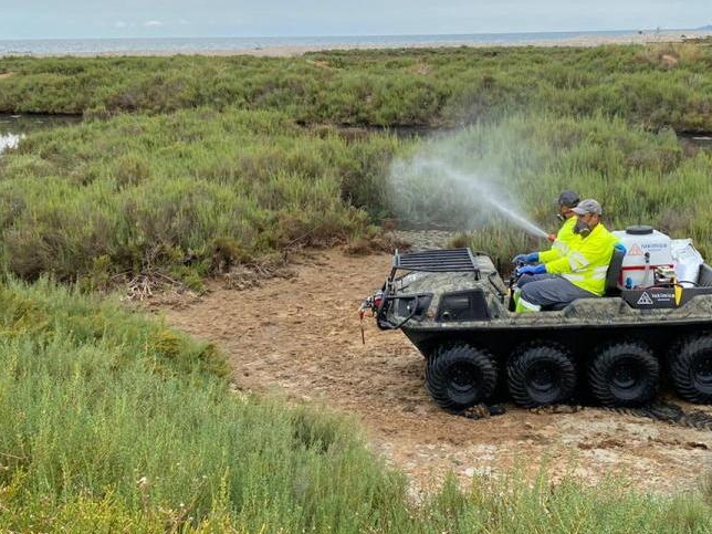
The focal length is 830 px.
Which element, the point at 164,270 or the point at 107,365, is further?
the point at 164,270

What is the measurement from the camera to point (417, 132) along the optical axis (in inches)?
1011

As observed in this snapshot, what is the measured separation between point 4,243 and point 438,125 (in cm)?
1710

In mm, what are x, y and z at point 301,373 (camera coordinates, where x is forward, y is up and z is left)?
(8765, -1106, 562)

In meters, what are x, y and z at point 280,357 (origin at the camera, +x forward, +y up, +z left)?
(9.23, -0.99, 0.82)

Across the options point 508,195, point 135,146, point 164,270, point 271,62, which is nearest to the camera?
point 164,270

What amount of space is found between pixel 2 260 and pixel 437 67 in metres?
29.5

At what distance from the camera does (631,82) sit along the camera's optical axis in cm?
2744

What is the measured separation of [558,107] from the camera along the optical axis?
2466 centimetres

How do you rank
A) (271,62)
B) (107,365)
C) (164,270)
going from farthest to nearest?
(271,62) > (164,270) > (107,365)

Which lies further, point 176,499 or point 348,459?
point 348,459

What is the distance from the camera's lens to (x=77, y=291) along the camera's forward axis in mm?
9832

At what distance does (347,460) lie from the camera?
509 cm

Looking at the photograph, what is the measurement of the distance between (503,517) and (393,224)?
36.6 feet

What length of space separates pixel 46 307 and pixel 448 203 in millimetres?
8519

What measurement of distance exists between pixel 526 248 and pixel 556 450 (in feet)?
18.7

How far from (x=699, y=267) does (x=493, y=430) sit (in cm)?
276

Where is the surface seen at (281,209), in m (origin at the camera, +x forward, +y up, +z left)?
(13.66, 0.94, 1.21)

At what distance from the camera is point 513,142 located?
17.6 metres

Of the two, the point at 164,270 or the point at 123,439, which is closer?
the point at 123,439

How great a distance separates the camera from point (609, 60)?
33.8m

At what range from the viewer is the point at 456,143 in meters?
18.3

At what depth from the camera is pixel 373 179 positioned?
1634 cm
